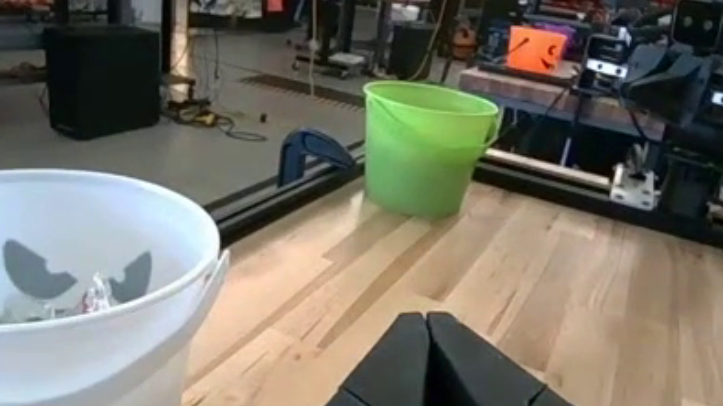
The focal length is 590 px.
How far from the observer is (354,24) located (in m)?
5.67

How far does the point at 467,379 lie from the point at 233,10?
17.084 feet

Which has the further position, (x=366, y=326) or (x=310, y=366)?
(x=366, y=326)

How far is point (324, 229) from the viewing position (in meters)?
0.56

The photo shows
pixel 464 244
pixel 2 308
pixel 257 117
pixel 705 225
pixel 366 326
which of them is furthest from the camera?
pixel 257 117

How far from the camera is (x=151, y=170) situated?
3156 mm

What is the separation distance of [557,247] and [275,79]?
5301mm

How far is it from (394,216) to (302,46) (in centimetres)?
540.9

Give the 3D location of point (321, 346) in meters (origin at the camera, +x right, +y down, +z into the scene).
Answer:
(-0.027, 0.095, 0.388)

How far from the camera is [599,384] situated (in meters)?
0.39

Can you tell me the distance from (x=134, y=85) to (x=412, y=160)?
3459mm

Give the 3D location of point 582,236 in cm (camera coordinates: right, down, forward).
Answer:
(24.2, 3.7, 64.1)

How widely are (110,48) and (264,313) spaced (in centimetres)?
345.6

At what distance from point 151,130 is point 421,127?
3.52m

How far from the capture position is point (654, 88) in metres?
0.50

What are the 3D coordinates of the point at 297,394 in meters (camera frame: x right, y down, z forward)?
(-0.038, 0.112, 0.342)

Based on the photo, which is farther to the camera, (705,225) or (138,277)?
(705,225)

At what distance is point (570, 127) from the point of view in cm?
175.7

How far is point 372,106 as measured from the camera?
0.62m

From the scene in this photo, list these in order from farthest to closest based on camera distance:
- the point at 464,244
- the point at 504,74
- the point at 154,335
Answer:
the point at 504,74, the point at 464,244, the point at 154,335

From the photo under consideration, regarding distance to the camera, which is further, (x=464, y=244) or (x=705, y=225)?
(x=705, y=225)

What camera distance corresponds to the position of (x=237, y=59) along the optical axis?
224.04 inches

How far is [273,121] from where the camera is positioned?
440.2 cm
